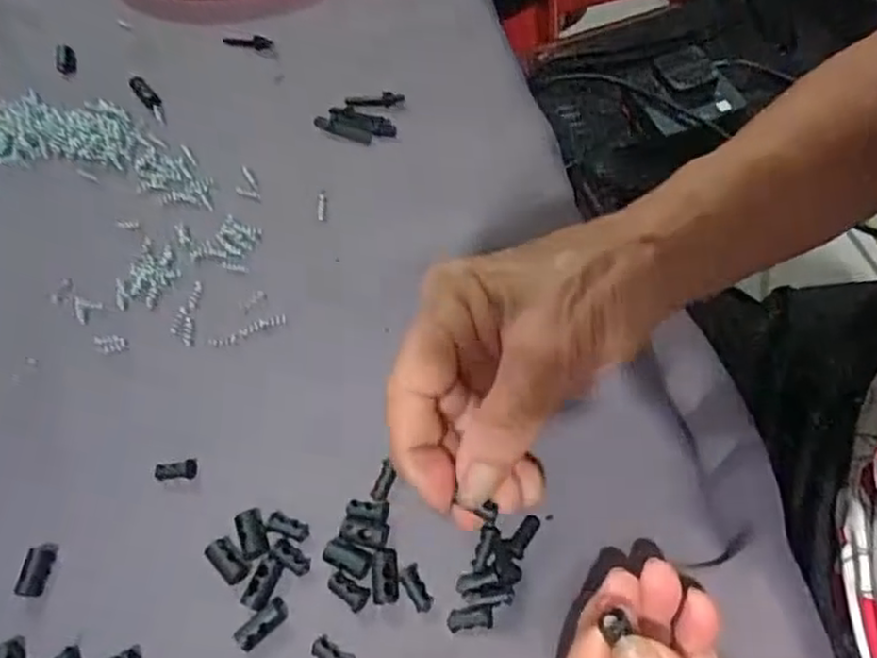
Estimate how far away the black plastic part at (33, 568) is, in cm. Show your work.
Endpoints: (46, 543), (26, 598)
Physical size: about 2.4 cm
Size in pixels = sqrt((46 - 26)^2 + (598 - 543)^2) = 59 px
Focal length: about 720 px
Distance = focal length * physical size / size in pixels = 720 * 2.4 / 59 = 29.3 cm
